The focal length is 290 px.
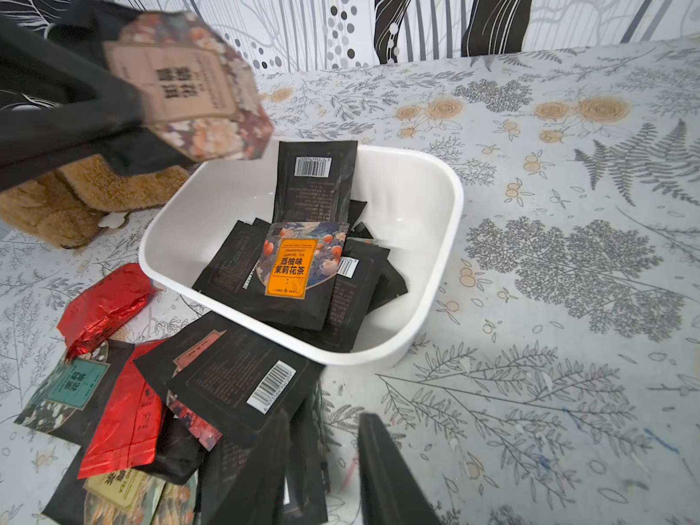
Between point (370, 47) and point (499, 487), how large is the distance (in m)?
0.507

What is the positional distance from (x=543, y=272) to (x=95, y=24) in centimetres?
29.7

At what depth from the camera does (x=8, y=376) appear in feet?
0.874

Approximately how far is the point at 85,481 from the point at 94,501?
1.7cm

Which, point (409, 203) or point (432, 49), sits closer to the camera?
point (409, 203)

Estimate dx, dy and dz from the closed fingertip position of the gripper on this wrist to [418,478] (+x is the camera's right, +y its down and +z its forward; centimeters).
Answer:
(4.7, 6.7, 8.2)

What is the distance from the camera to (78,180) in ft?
1.026

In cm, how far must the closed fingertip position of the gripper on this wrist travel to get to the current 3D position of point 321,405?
12.1

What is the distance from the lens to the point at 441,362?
20.9cm

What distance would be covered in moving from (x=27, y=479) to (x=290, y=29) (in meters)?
0.595

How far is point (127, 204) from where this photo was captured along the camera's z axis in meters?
0.347

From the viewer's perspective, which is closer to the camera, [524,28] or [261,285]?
[261,285]

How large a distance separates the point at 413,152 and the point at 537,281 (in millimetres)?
127

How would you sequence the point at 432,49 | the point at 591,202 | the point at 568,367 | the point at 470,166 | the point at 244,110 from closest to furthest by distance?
the point at 244,110
the point at 568,367
the point at 591,202
the point at 470,166
the point at 432,49

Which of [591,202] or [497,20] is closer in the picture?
[591,202]

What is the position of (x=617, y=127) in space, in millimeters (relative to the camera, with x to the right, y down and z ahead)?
(244, -116, 295)

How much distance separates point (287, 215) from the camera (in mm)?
268

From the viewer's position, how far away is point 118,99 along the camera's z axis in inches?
4.43

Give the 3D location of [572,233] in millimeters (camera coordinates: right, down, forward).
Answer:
(170, -21, 244)

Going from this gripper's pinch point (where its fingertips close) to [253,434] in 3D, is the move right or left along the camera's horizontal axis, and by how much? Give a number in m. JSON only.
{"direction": "left", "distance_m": 0.051}

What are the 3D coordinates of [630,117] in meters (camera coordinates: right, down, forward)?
(0.257, -0.125, 0.298)

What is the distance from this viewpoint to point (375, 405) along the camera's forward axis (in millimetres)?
201

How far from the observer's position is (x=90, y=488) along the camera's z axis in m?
0.192

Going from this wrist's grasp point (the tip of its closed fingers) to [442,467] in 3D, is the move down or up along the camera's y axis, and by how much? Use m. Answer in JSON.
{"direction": "down", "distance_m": 0.061}

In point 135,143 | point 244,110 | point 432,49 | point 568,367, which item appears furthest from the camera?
point 432,49

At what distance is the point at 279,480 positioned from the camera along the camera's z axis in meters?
0.072

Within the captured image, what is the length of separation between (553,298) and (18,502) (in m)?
0.423
